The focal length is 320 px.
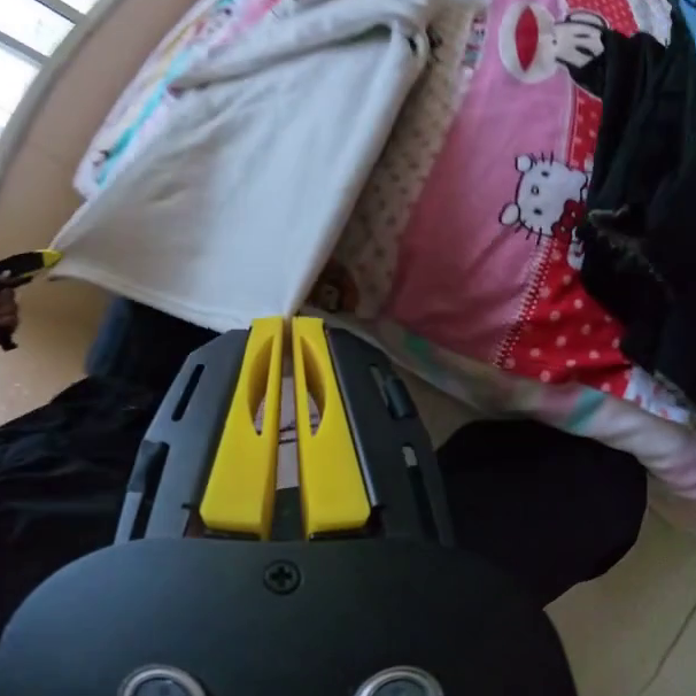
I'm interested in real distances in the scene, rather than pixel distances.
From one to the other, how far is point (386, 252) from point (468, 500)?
225 mm

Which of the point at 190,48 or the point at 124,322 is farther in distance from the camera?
the point at 190,48

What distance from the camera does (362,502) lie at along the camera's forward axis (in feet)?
0.214

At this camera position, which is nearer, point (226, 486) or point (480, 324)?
point (226, 486)

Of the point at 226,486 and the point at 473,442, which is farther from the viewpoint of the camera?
the point at 473,442

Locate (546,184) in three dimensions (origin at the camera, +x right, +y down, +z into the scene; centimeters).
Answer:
(16.9, -12.7, 22.1)

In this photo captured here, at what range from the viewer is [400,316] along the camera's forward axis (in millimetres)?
271

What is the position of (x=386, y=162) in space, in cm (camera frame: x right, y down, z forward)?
(4.4, -18.0, 28.6)

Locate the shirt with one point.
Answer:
(258, 159)

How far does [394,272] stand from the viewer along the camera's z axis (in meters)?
0.267

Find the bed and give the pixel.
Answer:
[524,147]

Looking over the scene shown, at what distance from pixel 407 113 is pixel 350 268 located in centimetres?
18.9

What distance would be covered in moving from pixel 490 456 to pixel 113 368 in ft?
1.686

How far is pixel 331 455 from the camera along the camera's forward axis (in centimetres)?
7.3

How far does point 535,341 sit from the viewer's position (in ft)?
0.728

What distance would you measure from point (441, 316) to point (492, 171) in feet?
0.438

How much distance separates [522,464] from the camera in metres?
0.261

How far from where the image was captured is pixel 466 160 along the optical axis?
0.252 metres

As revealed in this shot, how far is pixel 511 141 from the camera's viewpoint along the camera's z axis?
0.777 ft
